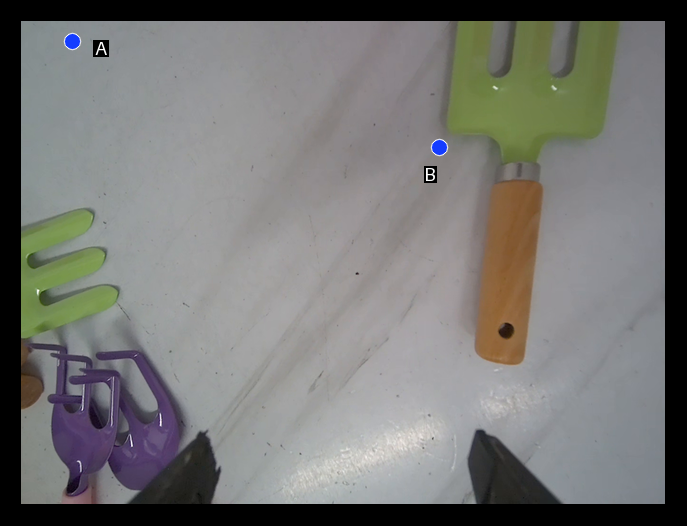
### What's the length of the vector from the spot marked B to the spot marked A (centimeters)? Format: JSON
{"value_cm": 25}

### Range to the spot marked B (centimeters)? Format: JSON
{"value_cm": 17}

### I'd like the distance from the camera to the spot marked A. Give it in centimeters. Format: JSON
{"value_cm": 22}

